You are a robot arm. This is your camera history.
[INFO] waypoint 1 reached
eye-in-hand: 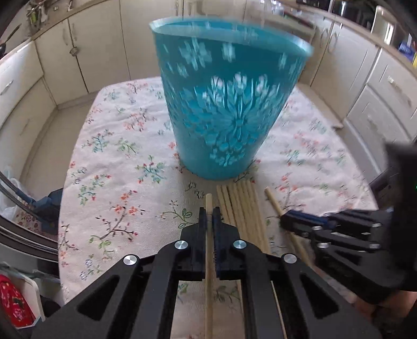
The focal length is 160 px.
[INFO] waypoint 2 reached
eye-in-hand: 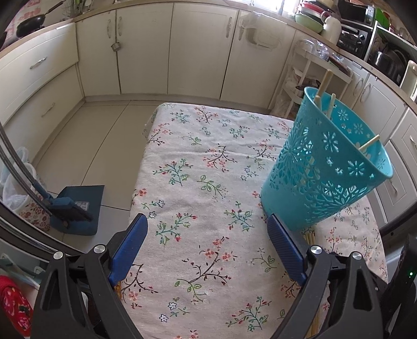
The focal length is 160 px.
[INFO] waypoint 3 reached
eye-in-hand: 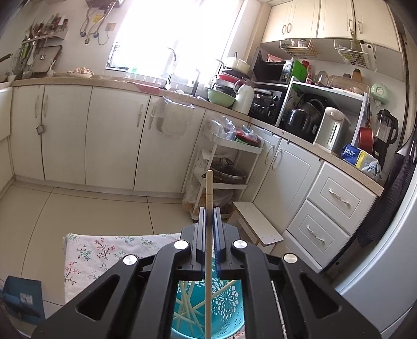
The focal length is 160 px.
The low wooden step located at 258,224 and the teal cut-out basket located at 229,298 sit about 0.735 metres from each other.
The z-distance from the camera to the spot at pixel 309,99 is 1.061 metres.
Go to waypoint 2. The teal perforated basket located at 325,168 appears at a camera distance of 0.110 metres.
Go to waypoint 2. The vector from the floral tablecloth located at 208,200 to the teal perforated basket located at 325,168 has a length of 0.146 metres.
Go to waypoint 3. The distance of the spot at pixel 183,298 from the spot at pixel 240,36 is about 1.991 metres.
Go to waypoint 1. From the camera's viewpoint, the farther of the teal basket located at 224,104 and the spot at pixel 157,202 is the spot at pixel 157,202.
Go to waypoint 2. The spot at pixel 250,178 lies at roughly 0.248 metres from the camera.
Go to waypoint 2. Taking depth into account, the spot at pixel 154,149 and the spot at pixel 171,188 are 0.073 metres apart.
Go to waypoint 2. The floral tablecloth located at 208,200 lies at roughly 0.211 metres from the camera.
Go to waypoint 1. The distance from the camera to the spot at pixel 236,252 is 0.073 metres.
